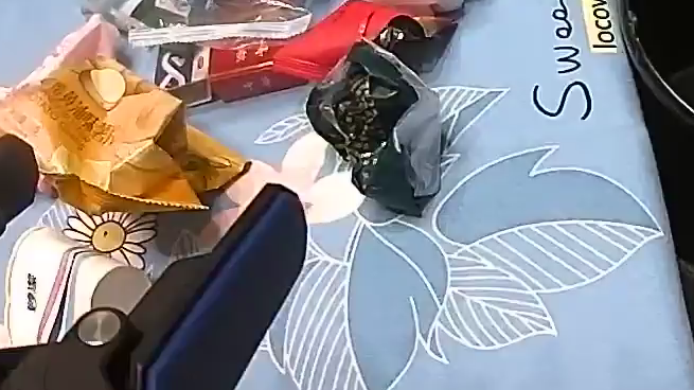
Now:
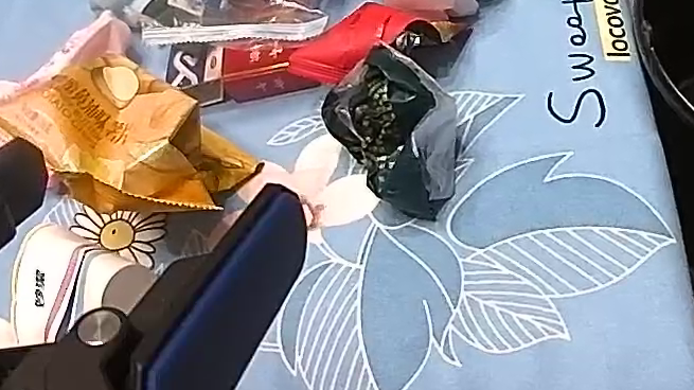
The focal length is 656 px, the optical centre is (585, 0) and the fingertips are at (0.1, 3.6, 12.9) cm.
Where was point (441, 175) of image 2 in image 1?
[426, 171]
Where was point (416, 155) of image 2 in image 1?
[400, 151]
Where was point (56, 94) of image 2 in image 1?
[44, 97]
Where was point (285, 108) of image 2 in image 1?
[272, 107]
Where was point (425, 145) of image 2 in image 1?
[409, 141]
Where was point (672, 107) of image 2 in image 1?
[658, 99]
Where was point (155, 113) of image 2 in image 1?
[141, 114]
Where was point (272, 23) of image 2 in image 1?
[257, 22]
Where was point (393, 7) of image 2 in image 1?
[377, 3]
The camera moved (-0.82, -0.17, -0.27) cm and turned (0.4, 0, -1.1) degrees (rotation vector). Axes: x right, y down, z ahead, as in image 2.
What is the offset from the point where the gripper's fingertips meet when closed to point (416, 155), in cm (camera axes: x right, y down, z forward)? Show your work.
Match in image 1: (400, 151)
Lens distortion: too large to triangulate
Estimated depth: about 26.9 cm
Right of the camera: about -7.2 cm
Down from the camera: about 6.6 cm
Offset = (right, down, depth) - fingertips = (-7.2, 6.6, 26.9) - (0.1, 3.6, 12.9) = (-7.3, 3.0, 14.0) cm
If I closed now, would that point be between the fingertips? no
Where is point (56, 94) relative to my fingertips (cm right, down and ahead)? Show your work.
Match in image 1: (44, 97)
Lens distortion: too large to triangulate
Estimated depth: about 23.0 cm
Right of the camera: about -24.8 cm
Down from the camera: about 4.4 cm
Offset = (right, down, depth) - fingertips = (-24.8, 4.4, 23.0) - (0.1, 3.6, 12.9) = (-24.9, 0.8, 10.1) cm
If I closed now, would that point be between the fingertips? no
